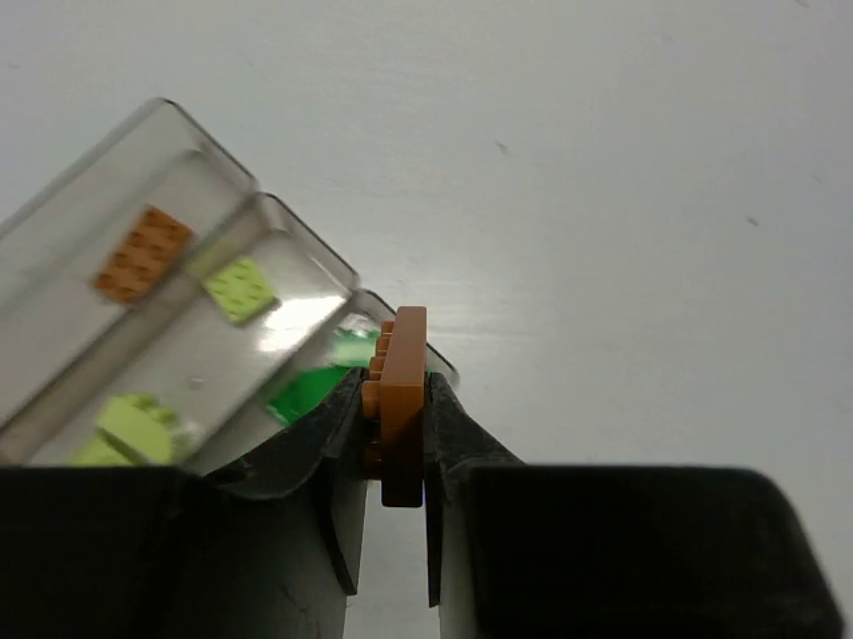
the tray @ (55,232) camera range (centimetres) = 30.9
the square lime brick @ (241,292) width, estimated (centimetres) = 3.2
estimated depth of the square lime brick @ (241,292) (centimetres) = 32.5
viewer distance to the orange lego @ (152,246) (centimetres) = 32.8
